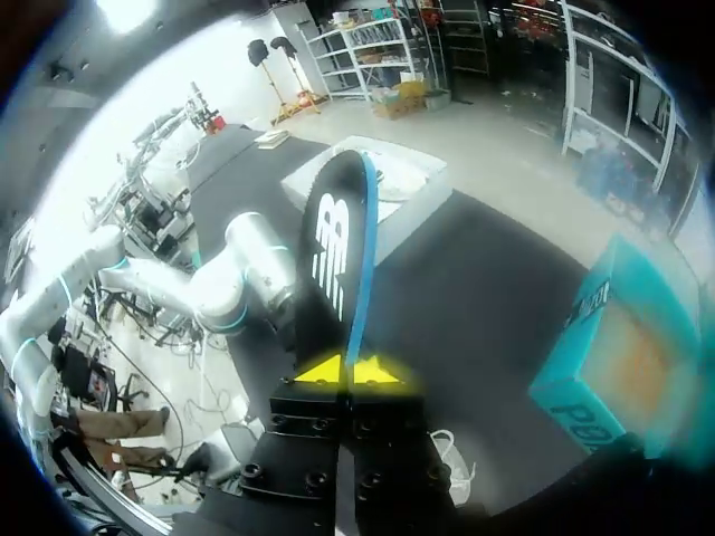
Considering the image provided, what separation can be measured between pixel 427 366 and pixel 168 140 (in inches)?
177.82

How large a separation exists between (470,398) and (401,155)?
1.799ft

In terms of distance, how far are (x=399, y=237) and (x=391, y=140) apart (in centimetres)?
228.3

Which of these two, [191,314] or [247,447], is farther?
[247,447]

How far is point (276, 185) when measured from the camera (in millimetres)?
844

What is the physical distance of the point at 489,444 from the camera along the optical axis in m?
0.244

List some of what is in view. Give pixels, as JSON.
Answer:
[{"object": "insole", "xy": [334, 256]}]

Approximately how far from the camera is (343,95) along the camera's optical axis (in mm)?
3969

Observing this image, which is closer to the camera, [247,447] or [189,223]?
[247,447]

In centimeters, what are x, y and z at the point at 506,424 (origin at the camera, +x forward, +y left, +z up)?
(25.2, -25.1, -24.7)

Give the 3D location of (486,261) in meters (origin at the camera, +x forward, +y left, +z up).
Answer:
(0.421, -0.277, 0.018)

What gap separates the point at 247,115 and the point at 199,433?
486.6cm

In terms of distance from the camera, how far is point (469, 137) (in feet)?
6.398

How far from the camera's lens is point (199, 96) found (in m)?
0.894

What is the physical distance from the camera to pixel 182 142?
282.3cm

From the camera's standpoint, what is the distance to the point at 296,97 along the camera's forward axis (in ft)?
12.456

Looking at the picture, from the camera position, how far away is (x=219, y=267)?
37.9cm

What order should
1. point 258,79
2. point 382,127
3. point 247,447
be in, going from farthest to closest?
point 258,79
point 382,127
point 247,447
